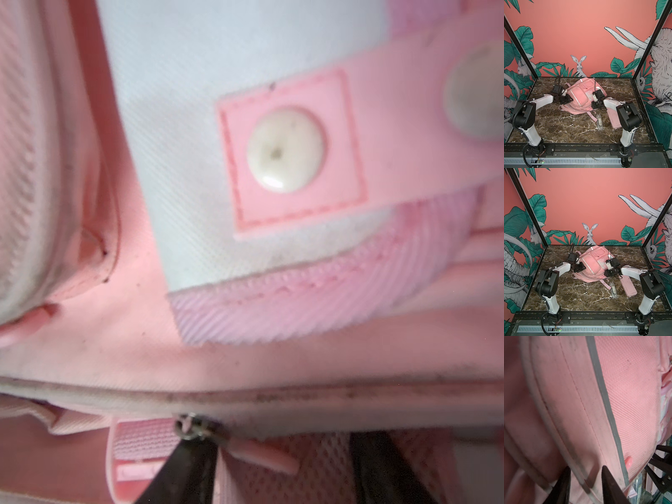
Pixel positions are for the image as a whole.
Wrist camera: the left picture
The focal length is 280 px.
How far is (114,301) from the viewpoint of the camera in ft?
0.262

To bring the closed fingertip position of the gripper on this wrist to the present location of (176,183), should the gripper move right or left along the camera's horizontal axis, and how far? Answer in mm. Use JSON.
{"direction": "left", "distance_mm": 24}

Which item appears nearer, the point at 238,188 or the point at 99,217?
the point at 238,188

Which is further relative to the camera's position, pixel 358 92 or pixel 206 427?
pixel 206 427

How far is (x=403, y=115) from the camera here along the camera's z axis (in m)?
0.045

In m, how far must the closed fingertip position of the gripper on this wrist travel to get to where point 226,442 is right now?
0.027

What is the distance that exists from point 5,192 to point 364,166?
0.245 ft

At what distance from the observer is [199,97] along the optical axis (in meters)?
0.056

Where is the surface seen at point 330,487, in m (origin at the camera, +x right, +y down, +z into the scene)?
(0.021, 0.057, 0.070)

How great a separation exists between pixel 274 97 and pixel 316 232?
2.4 centimetres

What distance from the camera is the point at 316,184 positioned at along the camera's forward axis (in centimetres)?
4.9

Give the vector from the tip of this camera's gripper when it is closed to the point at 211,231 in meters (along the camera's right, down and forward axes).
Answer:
(-0.017, -0.057, -0.036)

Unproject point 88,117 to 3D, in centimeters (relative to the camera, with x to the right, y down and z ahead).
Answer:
(-3.5, -2.7, 6.6)

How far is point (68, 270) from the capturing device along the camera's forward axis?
0.231ft

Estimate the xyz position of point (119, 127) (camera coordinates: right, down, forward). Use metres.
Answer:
(-0.029, -0.026, 0.067)

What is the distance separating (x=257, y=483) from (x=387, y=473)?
0.033 metres

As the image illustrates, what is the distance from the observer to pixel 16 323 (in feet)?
0.278

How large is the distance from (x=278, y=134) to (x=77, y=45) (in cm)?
5.0

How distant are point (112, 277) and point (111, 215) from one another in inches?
0.59

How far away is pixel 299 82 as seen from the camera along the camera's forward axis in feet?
0.162

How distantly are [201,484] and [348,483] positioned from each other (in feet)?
0.125

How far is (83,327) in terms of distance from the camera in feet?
0.277

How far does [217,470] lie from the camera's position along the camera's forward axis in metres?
0.075

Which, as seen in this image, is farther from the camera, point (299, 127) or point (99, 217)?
point (99, 217)
